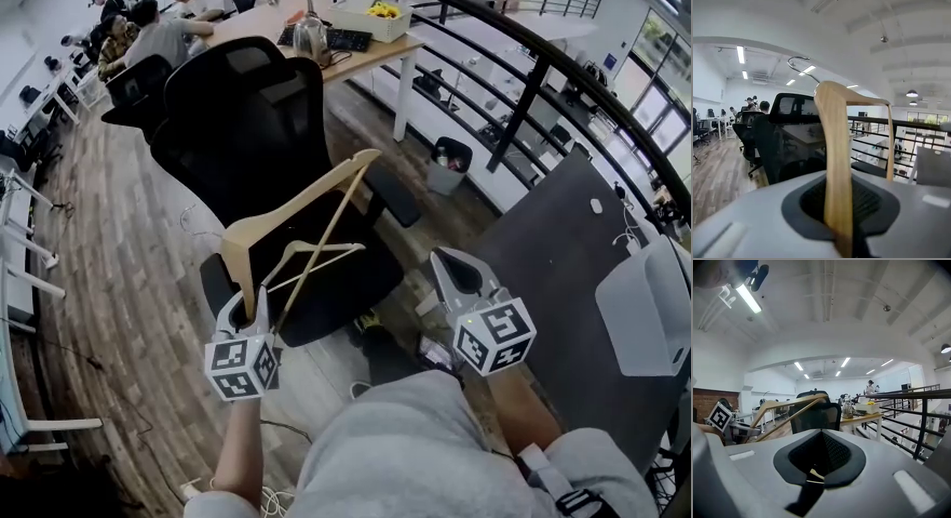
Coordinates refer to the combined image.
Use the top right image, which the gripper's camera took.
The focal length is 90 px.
Prompt: Can you tell how far the surface at (837, 36) is from the camera?
Response: 1.84m

Prompt: Please tell me the depth of the surface at (853, 76) as seen from the camera.
Response: 2.60m

Prompt: How much deeper does the surface at (863, 82) sit in the image than the surface at (798, 109)?
Response: 2.42m

Prompt: I need to know: is the surface at (776, 132) over 0.22m from the camera?
Response: yes

Prompt: If I'm looking through this camera, how far away is the surface at (909, 55)?
Response: 2.07m

